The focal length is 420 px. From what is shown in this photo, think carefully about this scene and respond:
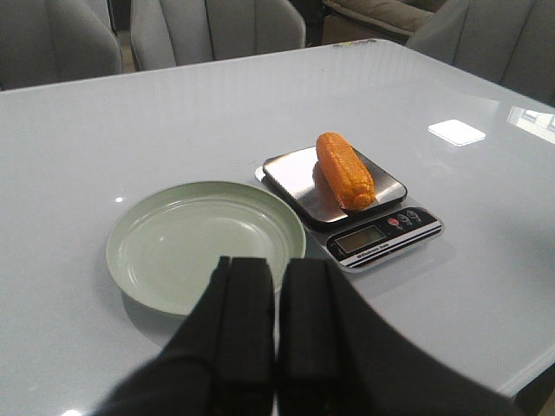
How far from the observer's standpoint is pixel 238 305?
0.091 m

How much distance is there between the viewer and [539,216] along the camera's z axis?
0.542 metres

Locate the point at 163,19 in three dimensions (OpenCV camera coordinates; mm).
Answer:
(-296, -437, 1106)

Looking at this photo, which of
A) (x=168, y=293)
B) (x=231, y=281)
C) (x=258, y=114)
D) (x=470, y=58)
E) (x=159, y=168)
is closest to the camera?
(x=231, y=281)

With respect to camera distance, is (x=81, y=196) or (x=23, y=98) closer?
(x=81, y=196)

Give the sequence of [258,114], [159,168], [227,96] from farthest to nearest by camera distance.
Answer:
[227,96]
[258,114]
[159,168]

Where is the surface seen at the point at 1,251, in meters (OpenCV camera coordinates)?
(-0.285, 0.065, 0.442)

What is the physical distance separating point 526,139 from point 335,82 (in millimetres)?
362

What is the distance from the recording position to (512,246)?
49.1 cm

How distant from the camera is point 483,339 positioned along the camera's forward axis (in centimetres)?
38.8

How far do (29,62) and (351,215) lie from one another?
89.9cm

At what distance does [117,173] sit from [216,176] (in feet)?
0.429

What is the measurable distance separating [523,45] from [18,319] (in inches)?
45.29

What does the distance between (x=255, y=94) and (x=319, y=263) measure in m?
0.727

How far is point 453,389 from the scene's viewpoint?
0.207 feet

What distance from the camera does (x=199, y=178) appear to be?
1.867ft

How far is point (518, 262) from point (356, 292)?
0.453 m

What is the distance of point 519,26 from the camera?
1.026 meters

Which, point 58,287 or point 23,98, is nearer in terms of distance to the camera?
point 58,287

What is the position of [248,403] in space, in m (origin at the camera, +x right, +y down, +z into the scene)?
(-0.005, 0.037, 0.074)

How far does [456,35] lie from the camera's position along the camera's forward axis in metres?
1.088

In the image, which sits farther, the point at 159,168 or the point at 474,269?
the point at 159,168

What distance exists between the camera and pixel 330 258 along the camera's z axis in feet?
1.430
